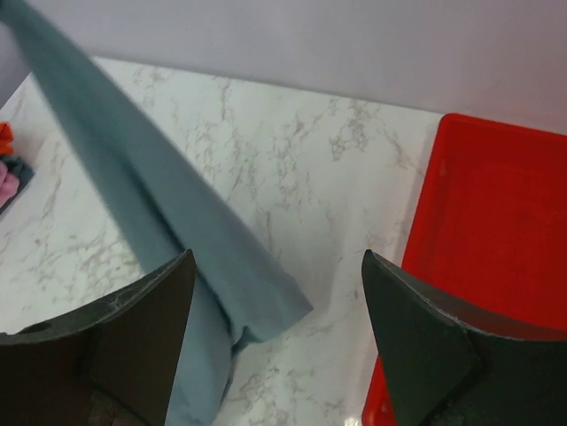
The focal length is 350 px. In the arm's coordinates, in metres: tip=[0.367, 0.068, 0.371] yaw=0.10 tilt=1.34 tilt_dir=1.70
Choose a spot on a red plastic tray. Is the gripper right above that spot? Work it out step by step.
Red plastic tray: at (487, 241)
Going straight down, the gripper lands at: (313, 348)
Error right in the image ≈ 0.255 m
Error up in the image ≈ 0.133 m
Image right, in the arm's axes = (cos(yaw), sin(yaw)) = (cos(0.10), sin(0.10)) = (0.995, 0.100)
Image up, in the arm's axes = (-sin(yaw), cos(yaw)) = (-0.100, 0.995)
Move = error right × image right + error up × image up = 0.255 × (0.995, 0.100) + 0.133 × (-0.100, 0.995) = (0.240, 0.158) m
New position = tip + move = (0.367, 0.068) + (0.240, 0.158) = (0.607, 0.226) m
Distance to move = √(0.240² + 0.158²) = 0.287 m
Lined up (within 0.02 m)? 0.287 ≥ 0.02, so no
